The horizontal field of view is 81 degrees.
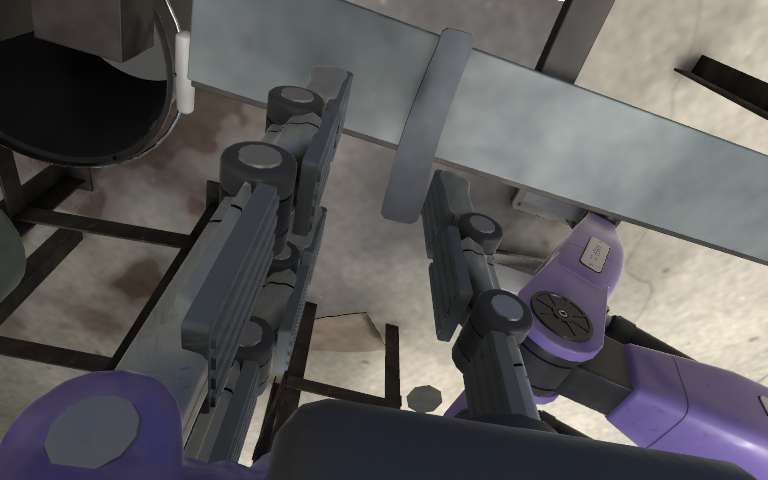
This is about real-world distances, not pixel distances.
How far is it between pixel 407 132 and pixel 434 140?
0.015 metres

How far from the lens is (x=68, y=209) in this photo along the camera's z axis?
2.893 ft

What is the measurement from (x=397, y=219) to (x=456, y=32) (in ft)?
0.346

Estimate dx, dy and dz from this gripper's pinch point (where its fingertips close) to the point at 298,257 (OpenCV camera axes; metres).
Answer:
(-0.027, 0.016, -0.004)

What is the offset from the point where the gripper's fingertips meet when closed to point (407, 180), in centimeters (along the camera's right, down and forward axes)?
(1.4, -2.3, 9.6)

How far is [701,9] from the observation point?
2.181 ft

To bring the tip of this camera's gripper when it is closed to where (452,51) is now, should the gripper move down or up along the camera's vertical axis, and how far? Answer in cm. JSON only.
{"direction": "up", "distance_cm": 7.8}

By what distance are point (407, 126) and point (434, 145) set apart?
0.018 metres

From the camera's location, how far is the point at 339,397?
85.1cm

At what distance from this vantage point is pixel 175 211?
34.72 inches

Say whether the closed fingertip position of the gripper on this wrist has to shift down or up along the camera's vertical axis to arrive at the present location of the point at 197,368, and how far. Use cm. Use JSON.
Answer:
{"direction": "down", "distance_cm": 2.7}

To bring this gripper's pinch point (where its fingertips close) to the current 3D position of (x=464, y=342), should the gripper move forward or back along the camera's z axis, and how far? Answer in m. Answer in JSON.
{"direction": "back", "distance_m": 0.037}

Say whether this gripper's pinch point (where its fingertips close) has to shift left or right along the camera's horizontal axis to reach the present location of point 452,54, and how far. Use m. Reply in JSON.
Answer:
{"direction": "right", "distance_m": 0.034}

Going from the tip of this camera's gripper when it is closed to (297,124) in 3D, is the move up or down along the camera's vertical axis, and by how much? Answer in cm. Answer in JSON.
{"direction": "up", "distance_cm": 1.8}

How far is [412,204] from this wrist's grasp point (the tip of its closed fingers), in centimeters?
10.7

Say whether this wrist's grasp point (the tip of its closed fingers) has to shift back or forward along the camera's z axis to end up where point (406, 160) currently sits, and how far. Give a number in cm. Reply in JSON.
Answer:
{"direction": "forward", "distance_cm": 8.9}

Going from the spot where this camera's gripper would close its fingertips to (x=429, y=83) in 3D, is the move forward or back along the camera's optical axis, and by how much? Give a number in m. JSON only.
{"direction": "forward", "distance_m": 0.065}

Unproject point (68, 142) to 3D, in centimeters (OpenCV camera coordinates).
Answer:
(-39.5, -12.2, 55.9)

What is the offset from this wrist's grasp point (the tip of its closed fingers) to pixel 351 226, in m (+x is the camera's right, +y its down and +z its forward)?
(-0.064, -0.017, 0.745)

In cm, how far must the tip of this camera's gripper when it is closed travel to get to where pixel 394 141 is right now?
9.5
